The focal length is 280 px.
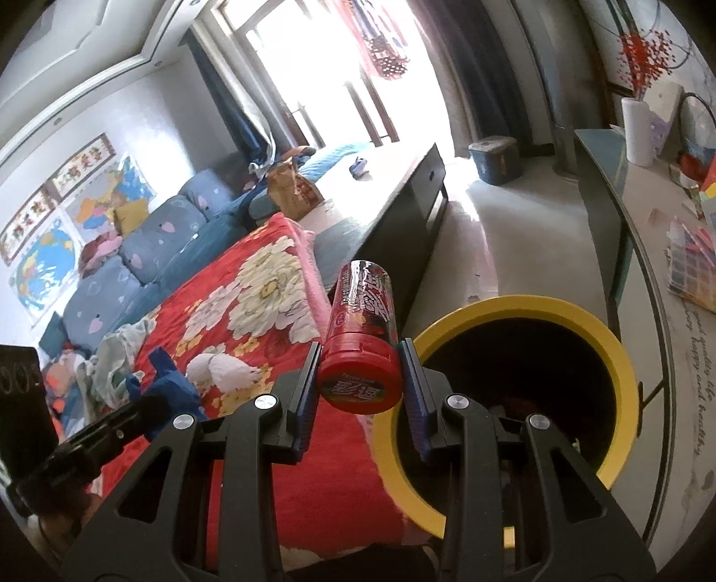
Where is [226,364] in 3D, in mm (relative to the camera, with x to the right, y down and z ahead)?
(-151, 85, 285)

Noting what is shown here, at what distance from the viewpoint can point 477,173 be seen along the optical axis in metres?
1.691

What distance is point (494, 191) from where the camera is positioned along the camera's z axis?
56.77 inches

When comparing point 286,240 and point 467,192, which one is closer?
point 286,240

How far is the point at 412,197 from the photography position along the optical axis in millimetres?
1056

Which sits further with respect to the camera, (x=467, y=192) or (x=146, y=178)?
(x=146, y=178)

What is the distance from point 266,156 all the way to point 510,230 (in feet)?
7.726

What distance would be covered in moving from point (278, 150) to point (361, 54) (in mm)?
1286

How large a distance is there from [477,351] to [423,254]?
90.1 centimetres

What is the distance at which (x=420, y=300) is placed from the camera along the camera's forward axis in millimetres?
1113

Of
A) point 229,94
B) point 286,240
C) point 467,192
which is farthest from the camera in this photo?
point 229,94

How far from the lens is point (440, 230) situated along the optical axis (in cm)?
139.9

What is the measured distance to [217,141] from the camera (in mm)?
2833

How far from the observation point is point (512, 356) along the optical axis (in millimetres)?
316

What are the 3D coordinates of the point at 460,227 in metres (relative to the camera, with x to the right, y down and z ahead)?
(0.532, -0.330, 1.348)

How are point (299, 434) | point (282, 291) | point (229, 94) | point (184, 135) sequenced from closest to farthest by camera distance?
point (299, 434) < point (282, 291) < point (229, 94) < point (184, 135)

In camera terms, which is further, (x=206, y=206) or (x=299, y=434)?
(x=206, y=206)

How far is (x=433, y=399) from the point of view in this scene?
8.1 cm

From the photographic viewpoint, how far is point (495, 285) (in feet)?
3.198

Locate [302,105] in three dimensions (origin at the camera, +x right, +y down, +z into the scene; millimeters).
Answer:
(-568, -1880, 2309)

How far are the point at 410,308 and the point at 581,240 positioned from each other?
83.2cm

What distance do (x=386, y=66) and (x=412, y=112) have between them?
0.621 metres

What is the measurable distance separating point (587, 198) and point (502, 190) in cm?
71.6
